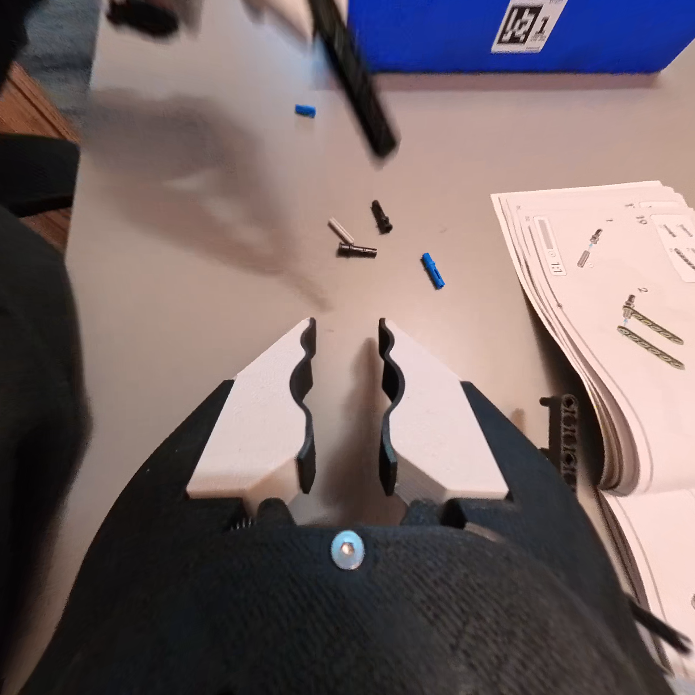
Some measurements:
What's the range from the camera to the light grey pin located at [340, 230] in cm?
18.7 centimetres

Depth reading at the blue pin located at [431, 265] in cm?
17.9 centimetres

What's the 3D distance the light grey pin located at [340, 230] to the point at [169, 271] in cm?
10.9 centimetres

